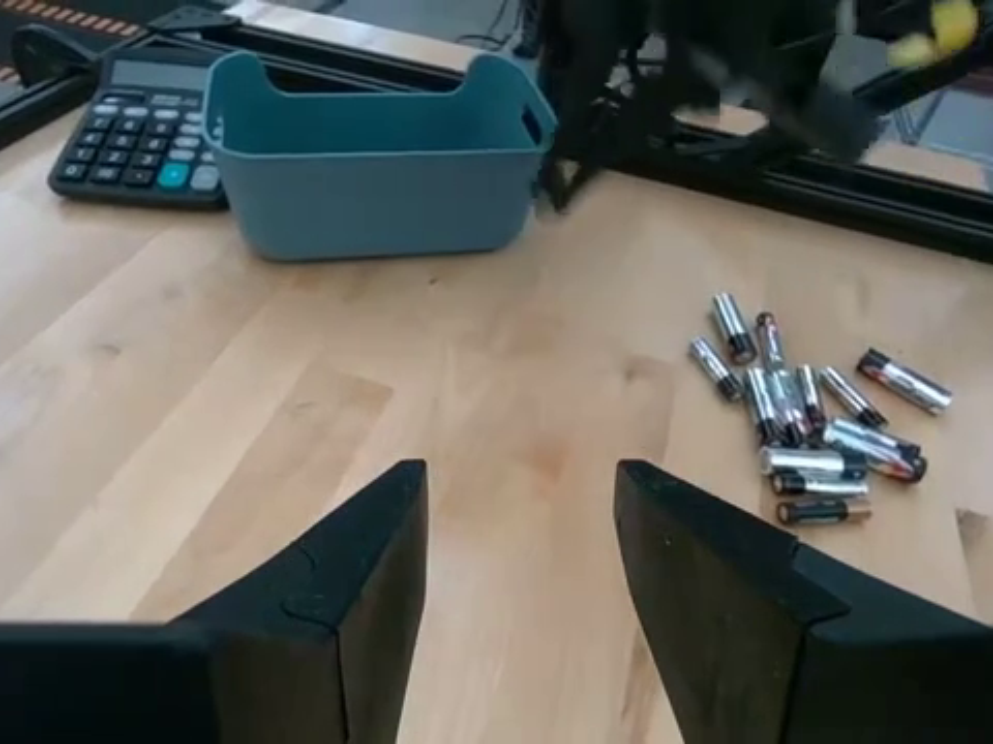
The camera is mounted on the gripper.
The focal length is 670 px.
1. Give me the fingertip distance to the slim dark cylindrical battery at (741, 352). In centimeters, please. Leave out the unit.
31.0
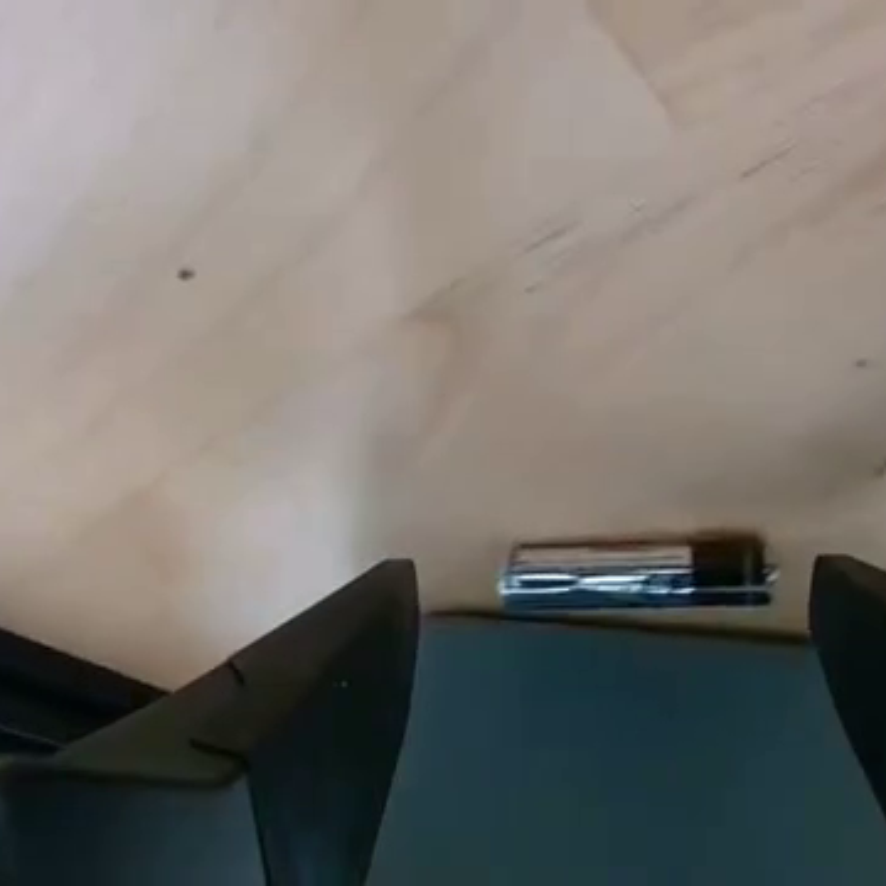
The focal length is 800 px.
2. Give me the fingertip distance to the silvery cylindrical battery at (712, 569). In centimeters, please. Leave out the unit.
2.5
